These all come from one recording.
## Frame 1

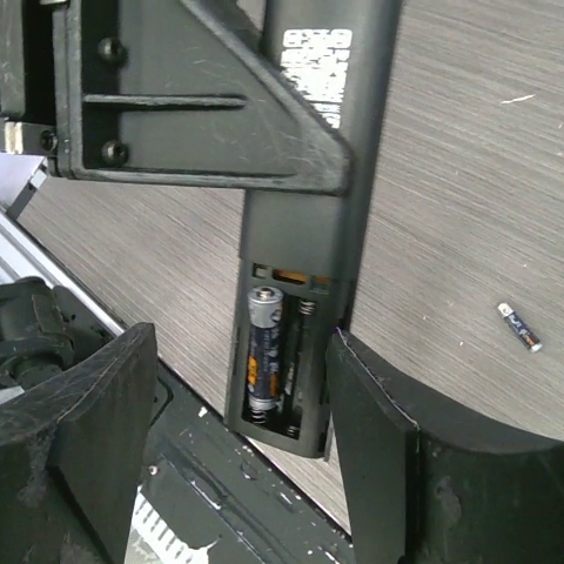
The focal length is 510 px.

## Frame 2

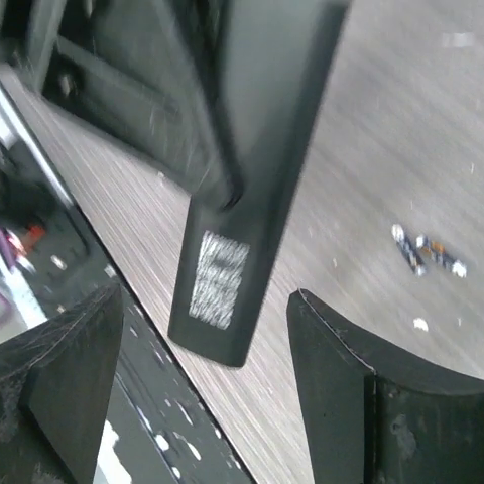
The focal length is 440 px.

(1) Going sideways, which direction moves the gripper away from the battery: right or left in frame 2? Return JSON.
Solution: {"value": "left"}
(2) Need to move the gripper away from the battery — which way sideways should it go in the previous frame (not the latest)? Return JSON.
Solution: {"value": "left"}
